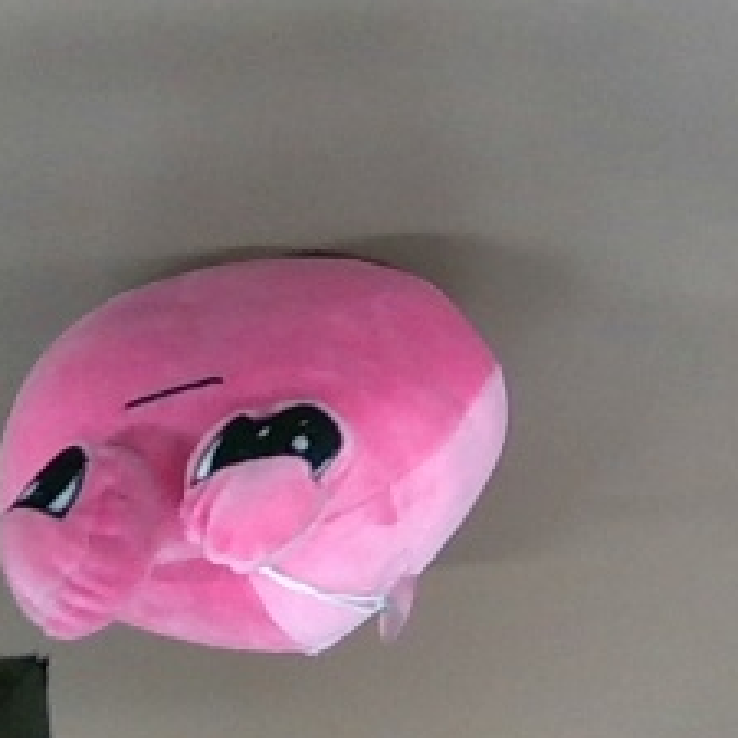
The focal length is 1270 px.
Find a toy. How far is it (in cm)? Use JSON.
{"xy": [250, 444], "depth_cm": 37.7}
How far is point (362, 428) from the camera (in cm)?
42.3
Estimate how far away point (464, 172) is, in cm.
53.5
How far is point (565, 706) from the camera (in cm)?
59.8
